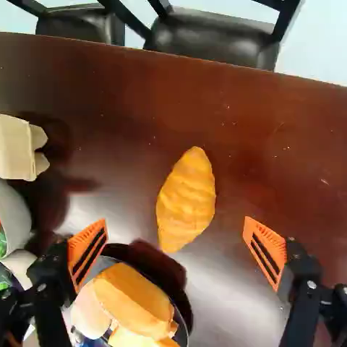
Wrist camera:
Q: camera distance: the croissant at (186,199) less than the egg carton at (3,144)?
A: yes
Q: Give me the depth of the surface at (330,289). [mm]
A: about 100 mm
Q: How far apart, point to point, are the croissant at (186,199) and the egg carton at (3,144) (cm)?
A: about 27.1 cm
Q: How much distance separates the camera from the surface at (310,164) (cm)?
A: about 17.2 cm
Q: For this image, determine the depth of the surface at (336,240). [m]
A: about 0.178 m
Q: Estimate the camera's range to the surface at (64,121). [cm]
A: about 27.5 cm
